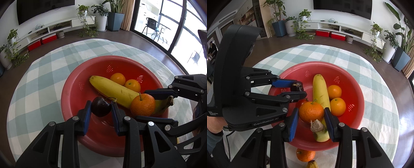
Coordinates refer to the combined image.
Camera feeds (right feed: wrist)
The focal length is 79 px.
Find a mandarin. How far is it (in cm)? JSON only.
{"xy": [311, 112], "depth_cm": 9.9}
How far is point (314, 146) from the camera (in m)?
0.094
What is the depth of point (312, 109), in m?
0.102
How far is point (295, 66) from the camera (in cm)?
18.9
